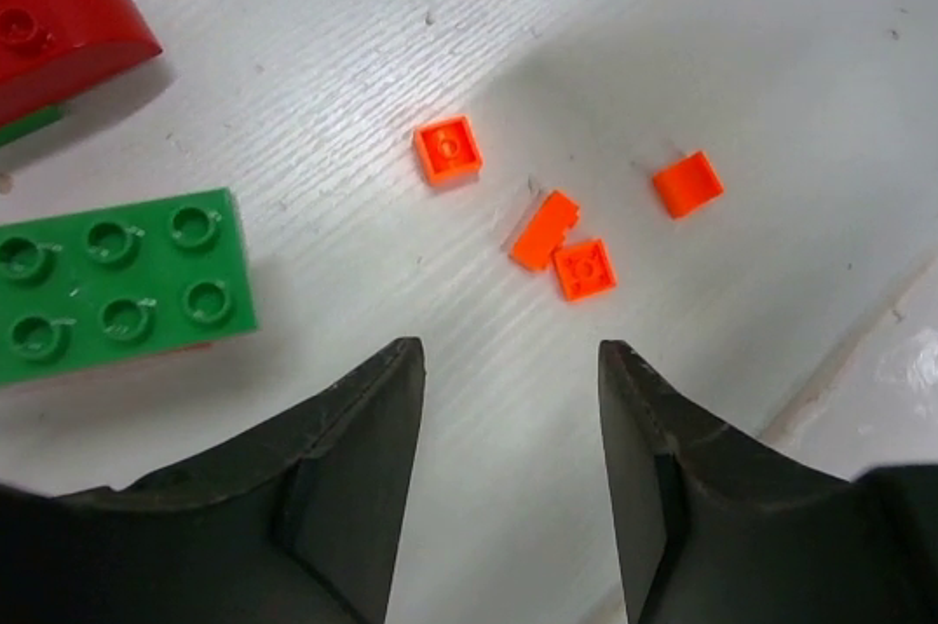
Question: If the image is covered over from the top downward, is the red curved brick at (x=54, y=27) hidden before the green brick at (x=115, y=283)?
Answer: Yes.

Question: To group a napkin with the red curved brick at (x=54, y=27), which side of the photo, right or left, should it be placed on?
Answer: Left.

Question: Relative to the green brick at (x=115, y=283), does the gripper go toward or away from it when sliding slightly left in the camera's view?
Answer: Toward.

